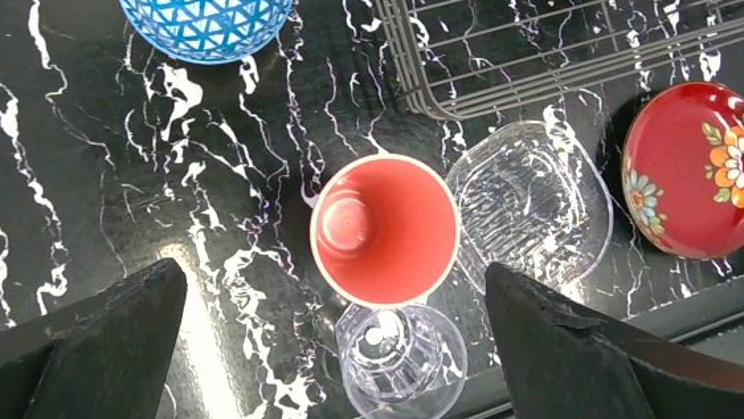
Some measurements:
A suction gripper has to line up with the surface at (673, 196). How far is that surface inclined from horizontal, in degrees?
about 2 deg
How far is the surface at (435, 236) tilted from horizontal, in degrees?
about 82 deg
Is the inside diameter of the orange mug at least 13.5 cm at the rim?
no
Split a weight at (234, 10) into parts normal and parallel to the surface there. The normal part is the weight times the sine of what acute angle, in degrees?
about 77 deg
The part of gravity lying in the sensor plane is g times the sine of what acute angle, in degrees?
about 13 deg
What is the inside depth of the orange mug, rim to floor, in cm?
about 12.6 cm
